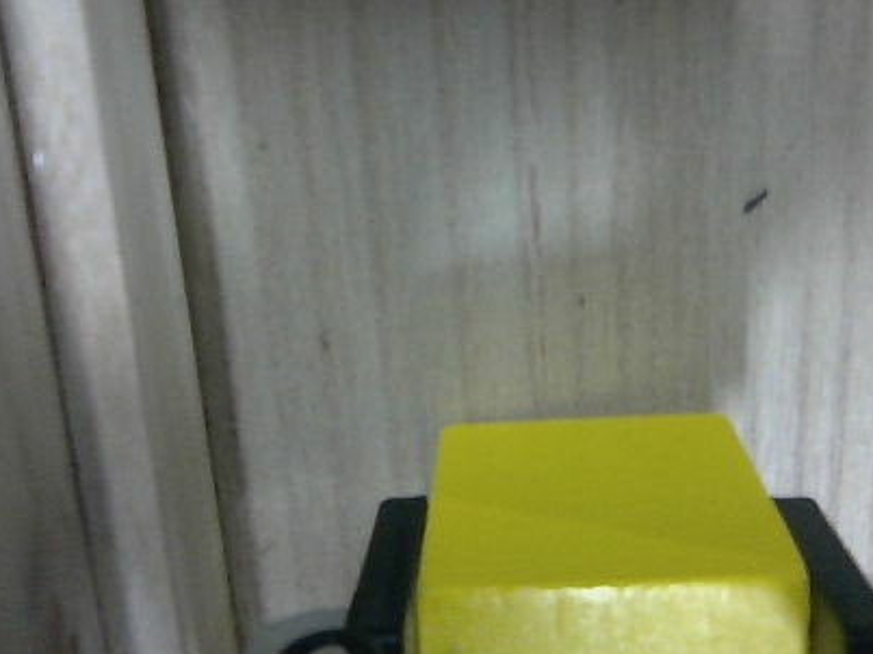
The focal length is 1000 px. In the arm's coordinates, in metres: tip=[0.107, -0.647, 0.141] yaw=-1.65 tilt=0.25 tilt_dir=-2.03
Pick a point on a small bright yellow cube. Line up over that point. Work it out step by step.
Small bright yellow cube: at (611, 566)
Going straight down, the gripper lands at: (567, 498)
Gap right in the image ~ -0.007 m, after correcting for the viewing angle (in raw pixels, the point is right of the landing spot)
Gap up in the image ~ 0.016 m, after correcting for the viewing angle (in raw pixels, the point is below the landing spot)
Image right, in the arm's axes = (cos(yaw), sin(yaw)) = (cos(-1.65), sin(-1.65)) = (-0.079, -0.997)
Image up, in the arm's axes = (-sin(yaw), cos(yaw)) = (0.997, -0.079)
Move = gap right * image right + gap up * image up = -0.007 * (-0.079, -0.997) + 0.016 * (0.997, -0.079) = (0.017, 0.006) m
New position = tip + move = (0.107, -0.647) + (0.017, 0.006) = (0.124, -0.641) m
Distance to move = sqrt(0.017**2 + 0.006**2) = 0.018 m
Lined up to begin with (within 0.02 m)? 0.018 < 0.02, so yes
